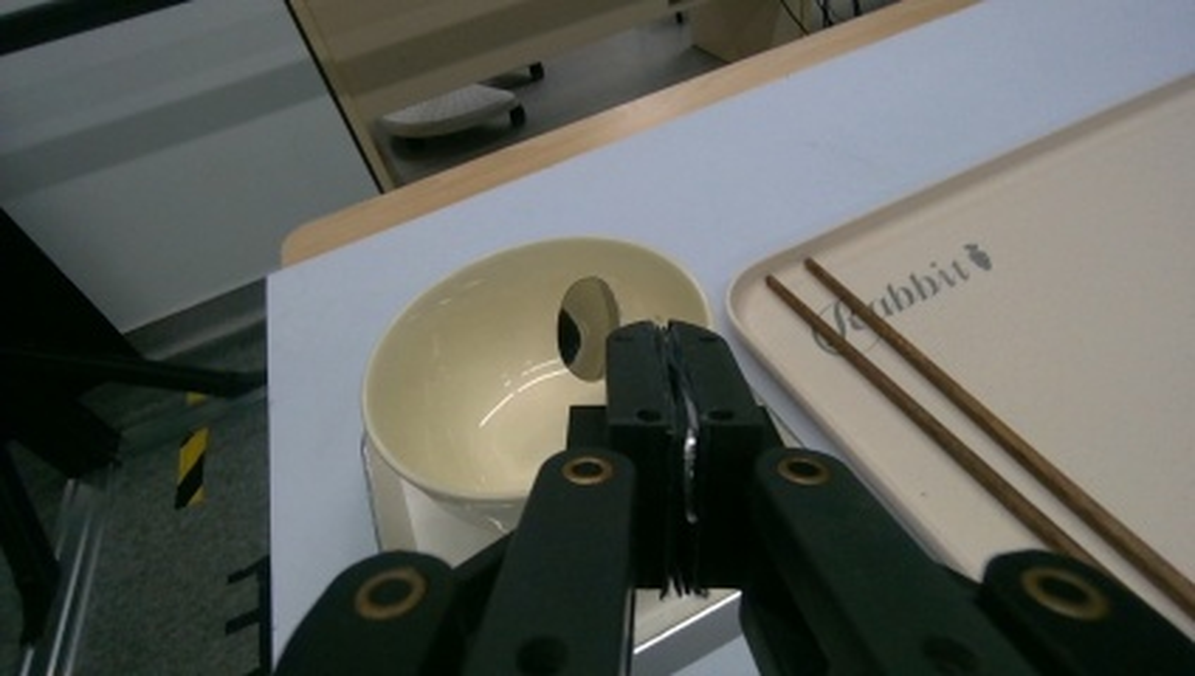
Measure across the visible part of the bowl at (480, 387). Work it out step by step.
Actual span ~ 14.2 cm
Edge pixels: (376, 504), (627, 242)
Span in pixels = sqrt((627 - 376)**2 + (504 - 242)**2) = 363 px
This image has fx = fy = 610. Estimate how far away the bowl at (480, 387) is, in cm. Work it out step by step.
Distance from the camera = focal length * actual span / span in pixels = 610 * 14.2 / 363 = 23.9 cm
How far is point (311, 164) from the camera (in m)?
1.316
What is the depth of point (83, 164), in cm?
115.6
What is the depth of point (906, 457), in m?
0.224
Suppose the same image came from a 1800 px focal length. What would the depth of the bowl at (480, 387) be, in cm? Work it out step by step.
Distance from the camera = focal length * actual span / span in pixels = 1800 * 14.2 / 363 = 70.4 cm
